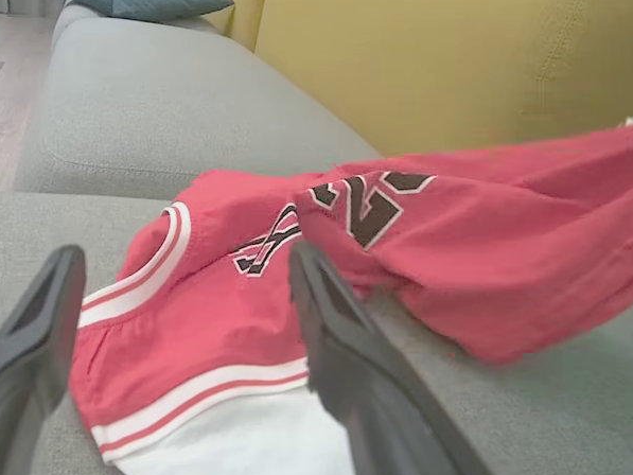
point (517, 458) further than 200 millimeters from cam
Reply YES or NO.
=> YES
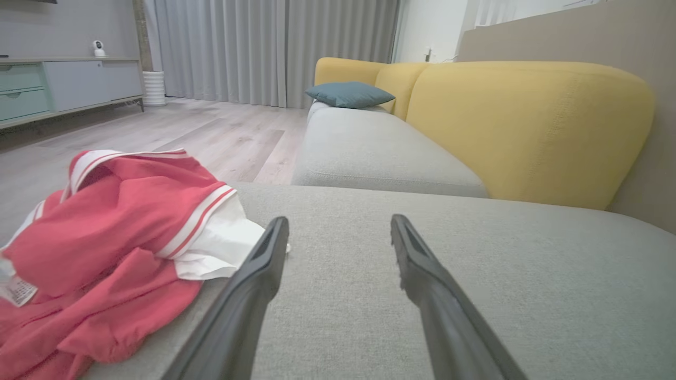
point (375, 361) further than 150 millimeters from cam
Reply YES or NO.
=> YES
